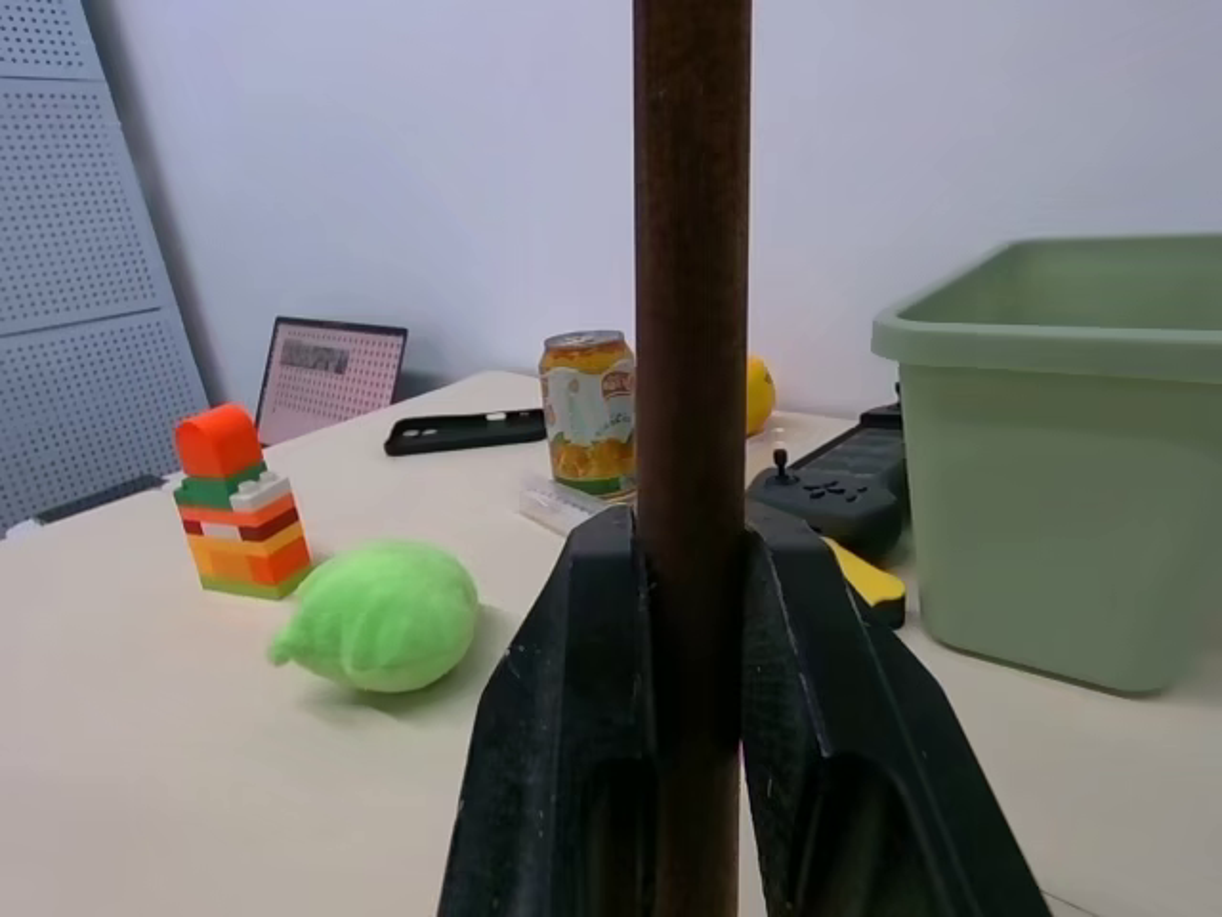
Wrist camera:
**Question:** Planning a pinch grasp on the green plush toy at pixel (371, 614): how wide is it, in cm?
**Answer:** About 8.0 cm.

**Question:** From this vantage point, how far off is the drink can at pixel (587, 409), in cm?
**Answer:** About 49.5 cm.

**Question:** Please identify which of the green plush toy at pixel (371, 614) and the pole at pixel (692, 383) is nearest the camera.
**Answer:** The pole.

